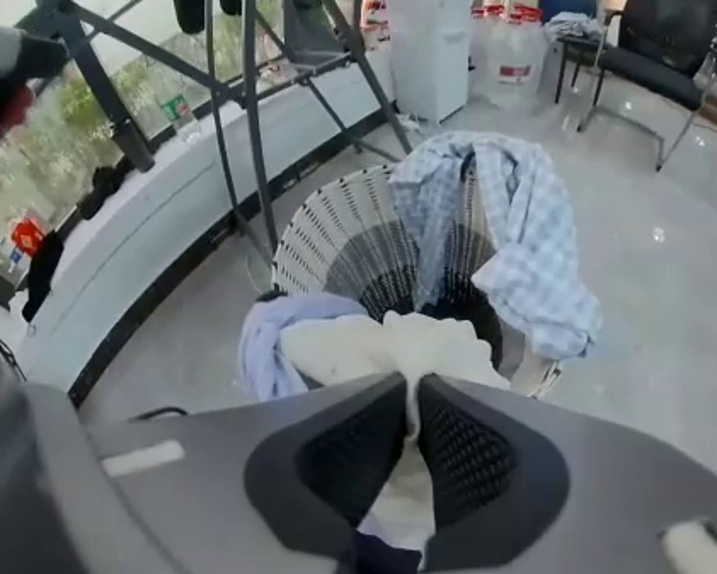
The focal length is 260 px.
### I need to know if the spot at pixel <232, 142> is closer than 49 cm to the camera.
No.

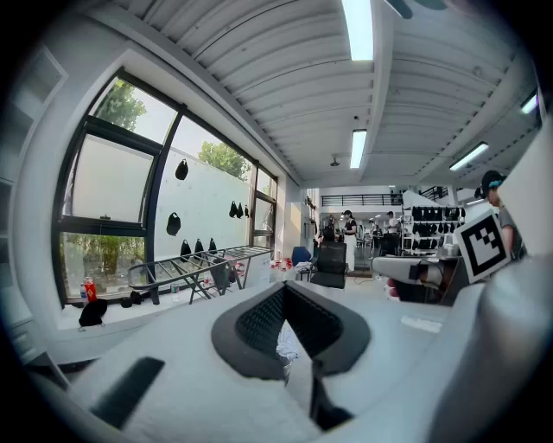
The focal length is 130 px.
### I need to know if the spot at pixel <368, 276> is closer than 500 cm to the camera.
Yes.

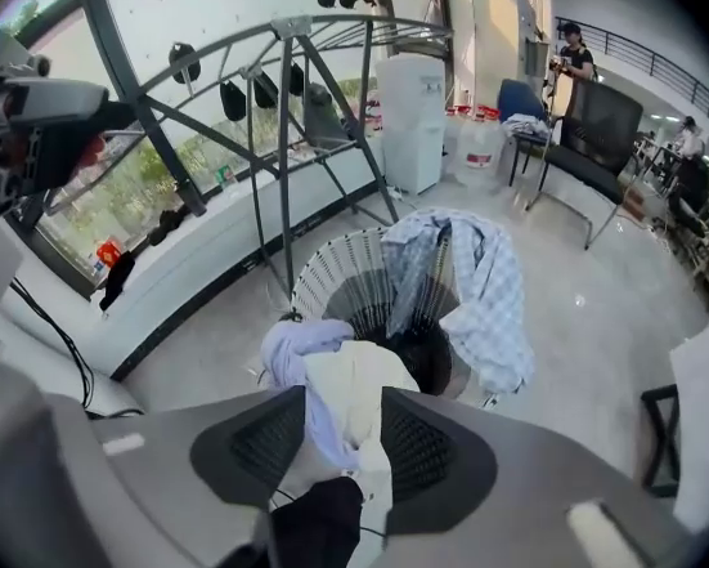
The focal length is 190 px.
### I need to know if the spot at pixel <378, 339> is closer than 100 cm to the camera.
Yes.

